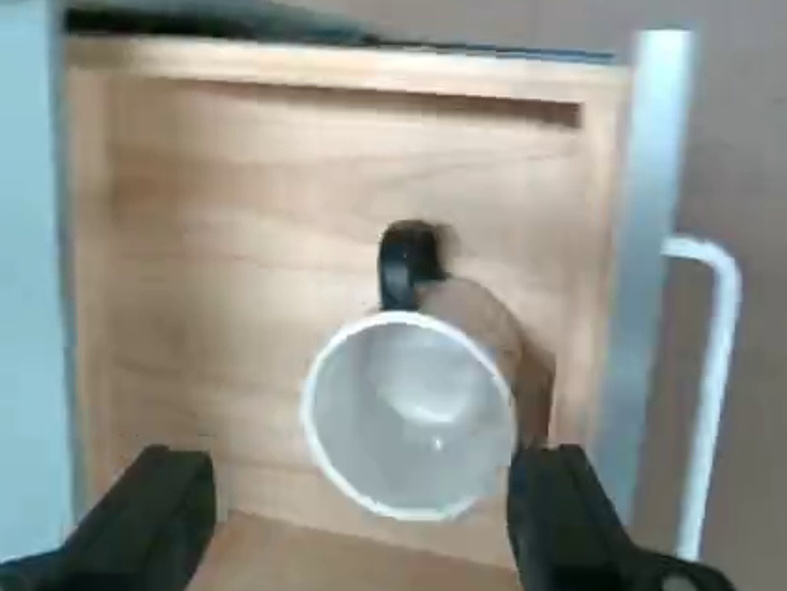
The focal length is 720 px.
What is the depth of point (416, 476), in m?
0.34
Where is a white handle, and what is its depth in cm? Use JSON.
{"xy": [702, 424], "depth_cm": 29.0}
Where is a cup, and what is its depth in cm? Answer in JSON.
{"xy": [409, 412], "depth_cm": 38.2}
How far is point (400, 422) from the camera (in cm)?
37.7
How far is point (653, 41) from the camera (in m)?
0.22
